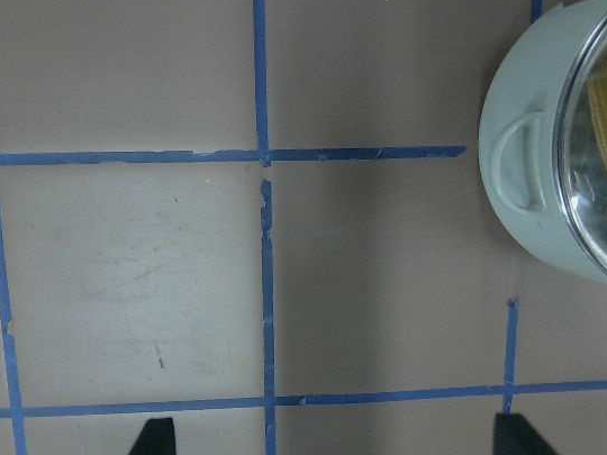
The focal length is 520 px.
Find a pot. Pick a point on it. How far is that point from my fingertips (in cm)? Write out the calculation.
Where the fingertips would meet: at (329, 427), depth ≈ 16.0 cm
Pot: at (522, 173), depth ≈ 38.1 cm
Forward = object depth − fingertip depth = 38.1 − 16.0 = 22.1 cm
Right of the fingertips ≈ 15.7 cm
Down from the fingertips ≈ -10.6 cm
Total distance = √(forward² + right² + down²) = √(22.1² + 15.7² + (-10.6)²) = 29.1 cm
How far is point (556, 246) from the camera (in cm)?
39.2
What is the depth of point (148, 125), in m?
0.45
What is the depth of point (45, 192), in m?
0.46
